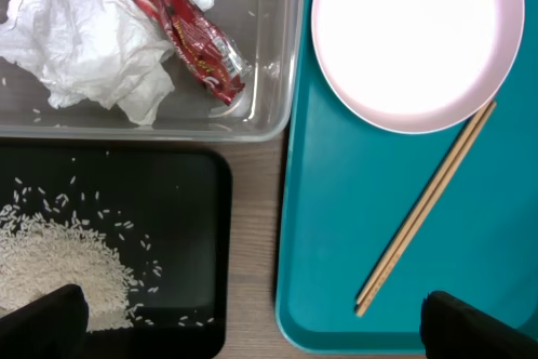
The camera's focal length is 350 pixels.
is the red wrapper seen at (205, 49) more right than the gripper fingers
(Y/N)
N
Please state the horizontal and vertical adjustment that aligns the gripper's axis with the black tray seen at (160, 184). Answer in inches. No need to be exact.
Move 3 inches left and 3 inches down.
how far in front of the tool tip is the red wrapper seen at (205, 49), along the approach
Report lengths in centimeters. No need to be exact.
21 centimeters from the fingertips.
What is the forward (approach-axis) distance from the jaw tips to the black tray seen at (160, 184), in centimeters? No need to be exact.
Around 21 centimeters forward.
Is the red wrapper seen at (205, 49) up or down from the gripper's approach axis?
Shift up.
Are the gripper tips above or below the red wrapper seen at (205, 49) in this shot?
The gripper tips appear below the red wrapper seen at (205, 49) in the shot.
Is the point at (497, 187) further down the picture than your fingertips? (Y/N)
N.
